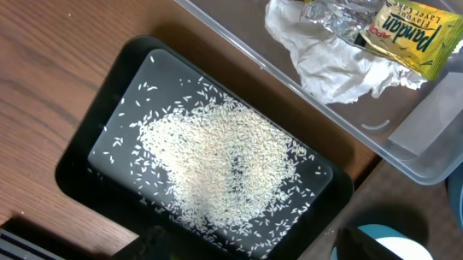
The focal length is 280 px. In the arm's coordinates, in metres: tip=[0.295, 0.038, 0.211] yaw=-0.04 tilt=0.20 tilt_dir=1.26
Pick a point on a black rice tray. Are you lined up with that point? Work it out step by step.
Black rice tray: at (113, 175)
Spot straight below the gripper: (238, 121)
Error right in the image ≈ -0.146 m
Error up in the image ≈ -0.065 m
Image right, in the arm's axes = (cos(yaw), sin(yaw)) = (cos(-0.04), sin(-0.04)) = (0.999, -0.040)
Image up, in the arm's axes = (-sin(yaw), cos(yaw)) = (0.040, 0.999)
Move = error right × image right + error up × image up = -0.146 × (0.999, -0.040) + (-0.065) × (0.040, 0.999) = (-0.148, -0.059) m
New position = tip + move = (0.295, 0.038) + (-0.148, -0.059) = (0.147, -0.021) m
Distance to move = √((-0.148)² + (-0.059)²) = 0.159 m
Lined up (within 0.02 m)? 0.159 ≥ 0.02, so no
